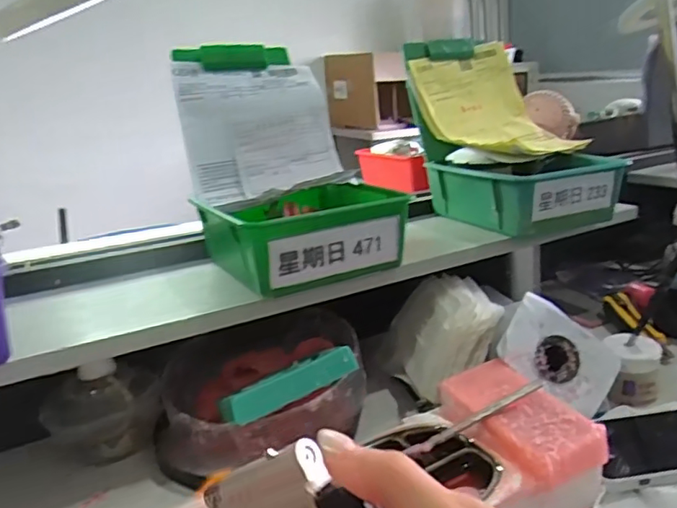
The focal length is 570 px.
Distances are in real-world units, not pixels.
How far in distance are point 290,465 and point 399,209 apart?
0.976 ft

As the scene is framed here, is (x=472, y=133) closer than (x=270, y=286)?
No

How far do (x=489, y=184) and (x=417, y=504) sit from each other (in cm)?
44.4

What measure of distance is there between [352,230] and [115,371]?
0.808ft

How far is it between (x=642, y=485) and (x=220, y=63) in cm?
54.1

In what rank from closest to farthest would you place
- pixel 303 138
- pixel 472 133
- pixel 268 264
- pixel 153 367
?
1. pixel 268 264
2. pixel 153 367
3. pixel 303 138
4. pixel 472 133

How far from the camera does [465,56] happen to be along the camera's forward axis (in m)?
0.751

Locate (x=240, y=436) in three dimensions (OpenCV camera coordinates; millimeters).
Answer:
(-76, 142, 453)

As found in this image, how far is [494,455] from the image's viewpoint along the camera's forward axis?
1.242 feet

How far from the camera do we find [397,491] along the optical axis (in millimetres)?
204

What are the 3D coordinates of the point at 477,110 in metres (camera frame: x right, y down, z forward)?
(0.183, -0.188, 0.739)

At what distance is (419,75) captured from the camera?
71.4 centimetres

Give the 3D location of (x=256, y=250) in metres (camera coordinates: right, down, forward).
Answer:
(-0.063, -0.003, 0.450)

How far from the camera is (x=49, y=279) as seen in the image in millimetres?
539

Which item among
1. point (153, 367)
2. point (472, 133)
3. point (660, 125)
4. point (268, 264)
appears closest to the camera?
point (268, 264)

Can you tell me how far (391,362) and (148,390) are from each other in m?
0.236

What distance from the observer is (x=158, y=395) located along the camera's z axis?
0.534 meters

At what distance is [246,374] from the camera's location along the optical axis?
53.8 centimetres

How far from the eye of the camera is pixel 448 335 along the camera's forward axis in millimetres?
521

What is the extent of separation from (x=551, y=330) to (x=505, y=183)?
0.165 m

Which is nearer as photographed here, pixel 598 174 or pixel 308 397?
pixel 308 397

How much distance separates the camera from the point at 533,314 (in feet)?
1.584
